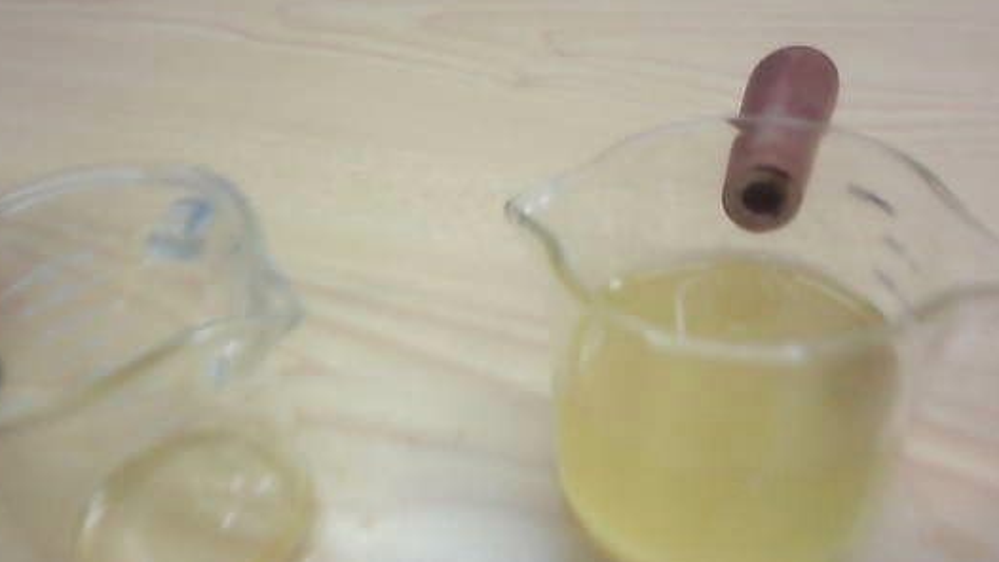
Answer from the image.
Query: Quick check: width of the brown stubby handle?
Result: 1.8 centimetres.
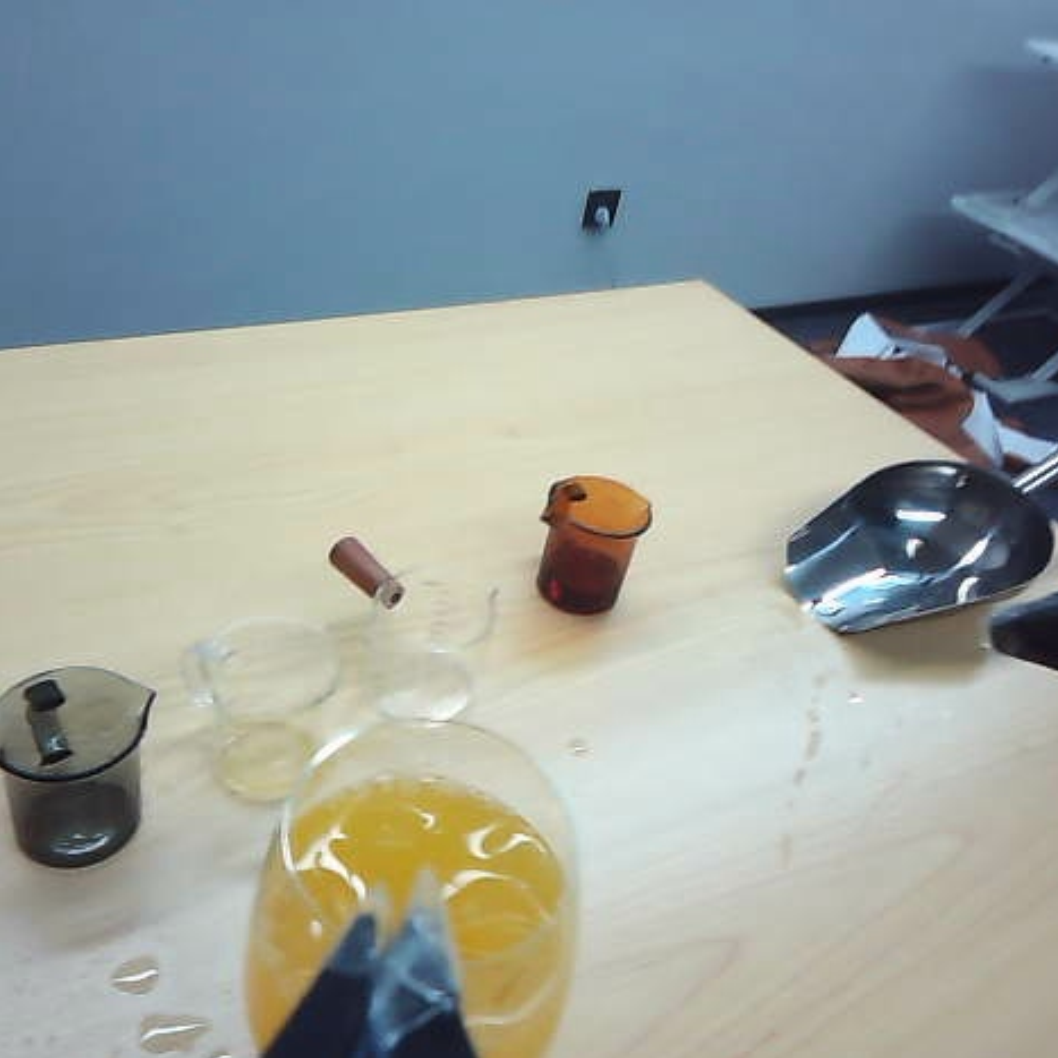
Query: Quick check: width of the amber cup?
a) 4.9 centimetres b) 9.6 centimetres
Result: a
